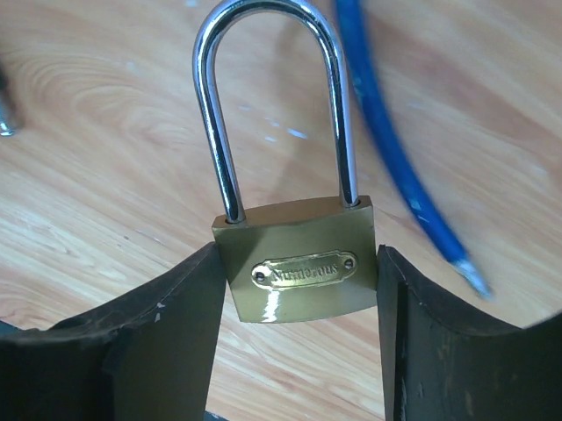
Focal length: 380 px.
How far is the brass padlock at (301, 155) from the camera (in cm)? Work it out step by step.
True size ≈ 4.6 cm
Opposite edges: (215, 166), (352, 150)
Apparent size = sqrt((352 - 215)^2 + (166 - 150)^2) = 138 px
Distance from the camera = focal length * true size / apparent size = 380 * 4.6 / 138 = 12.7 cm
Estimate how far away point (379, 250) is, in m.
0.137
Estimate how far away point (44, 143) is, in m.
0.188
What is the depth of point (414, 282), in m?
0.099
